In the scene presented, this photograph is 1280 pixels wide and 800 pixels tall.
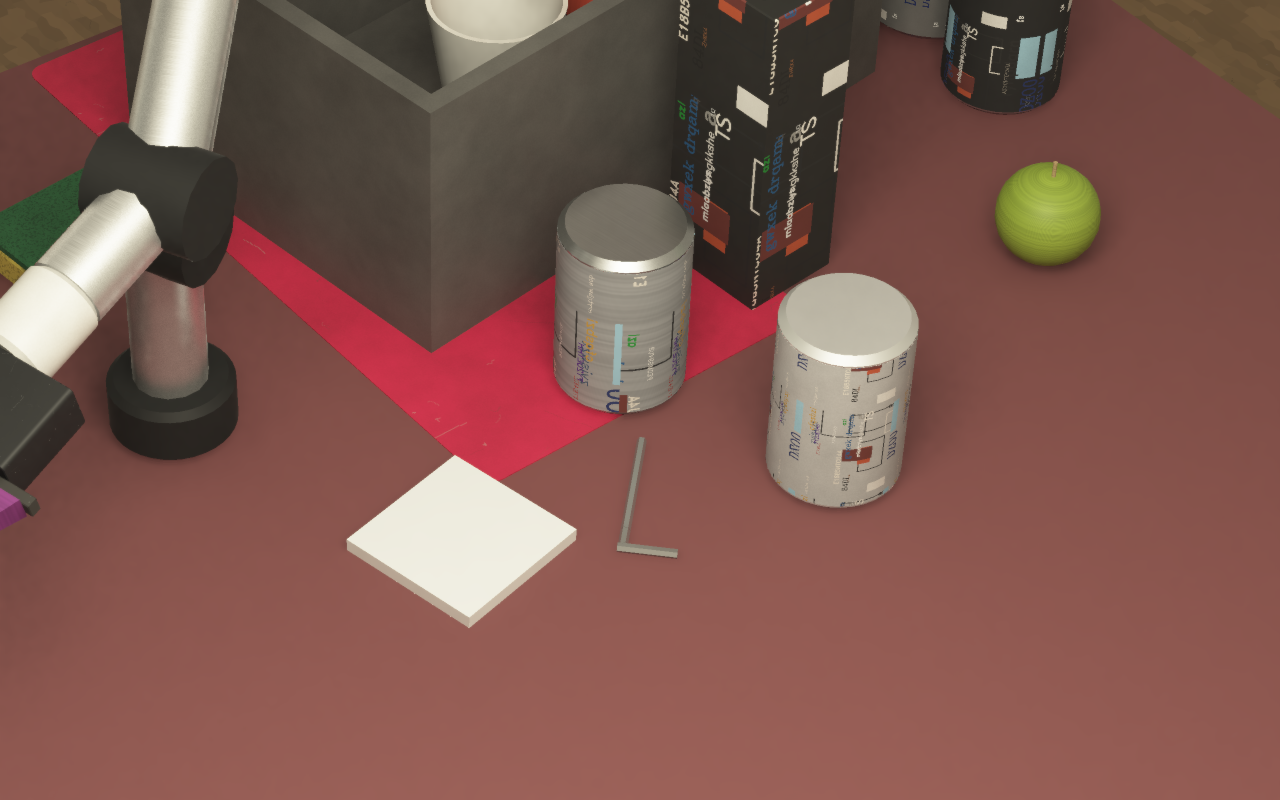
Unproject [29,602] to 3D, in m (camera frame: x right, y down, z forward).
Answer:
(-0.315, 0.105, 1.763)

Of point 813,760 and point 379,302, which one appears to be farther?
point 379,302

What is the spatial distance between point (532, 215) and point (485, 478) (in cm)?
17.2

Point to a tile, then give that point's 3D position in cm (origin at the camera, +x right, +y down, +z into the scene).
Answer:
(461, 540), at (-9.4, 7.4, 179.7)

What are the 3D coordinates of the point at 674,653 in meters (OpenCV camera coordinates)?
(0.018, 0.130, 1.754)

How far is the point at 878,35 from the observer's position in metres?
2.104

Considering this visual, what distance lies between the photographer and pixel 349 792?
5.502 feet

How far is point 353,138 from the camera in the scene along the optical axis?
1.865m

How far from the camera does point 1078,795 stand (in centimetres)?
169.4

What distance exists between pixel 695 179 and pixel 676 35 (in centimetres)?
8.3

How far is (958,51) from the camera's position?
207.9 centimetres

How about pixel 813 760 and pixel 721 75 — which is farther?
pixel 721 75

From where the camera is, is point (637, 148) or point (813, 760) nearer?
point (813, 760)

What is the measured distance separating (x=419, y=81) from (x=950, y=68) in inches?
12.83

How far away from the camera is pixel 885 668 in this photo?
1.752 metres

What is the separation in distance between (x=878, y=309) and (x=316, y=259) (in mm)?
353

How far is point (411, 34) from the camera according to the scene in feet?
6.981

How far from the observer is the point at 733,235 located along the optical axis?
1.931m
